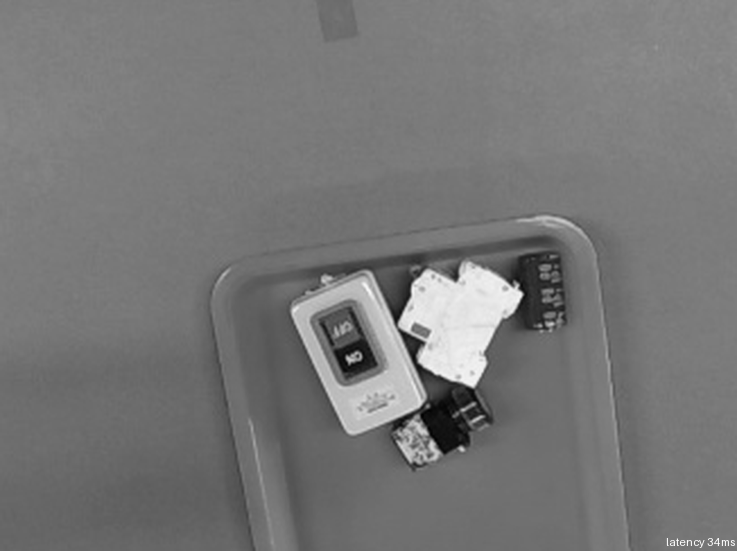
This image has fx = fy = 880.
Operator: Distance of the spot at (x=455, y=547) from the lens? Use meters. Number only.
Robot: 0.636
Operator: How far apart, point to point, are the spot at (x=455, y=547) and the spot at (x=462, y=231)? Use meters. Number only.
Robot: 0.235
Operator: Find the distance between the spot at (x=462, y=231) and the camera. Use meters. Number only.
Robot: 0.593
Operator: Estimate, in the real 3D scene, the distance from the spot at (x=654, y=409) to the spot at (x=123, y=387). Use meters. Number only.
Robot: 0.384
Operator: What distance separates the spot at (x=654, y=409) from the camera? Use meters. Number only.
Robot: 0.618
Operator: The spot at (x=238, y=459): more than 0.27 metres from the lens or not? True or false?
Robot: true
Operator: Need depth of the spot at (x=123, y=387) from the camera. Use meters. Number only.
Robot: 0.640
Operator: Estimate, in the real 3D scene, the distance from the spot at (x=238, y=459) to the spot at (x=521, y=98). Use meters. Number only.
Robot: 0.318
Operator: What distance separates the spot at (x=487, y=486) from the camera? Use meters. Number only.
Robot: 0.629
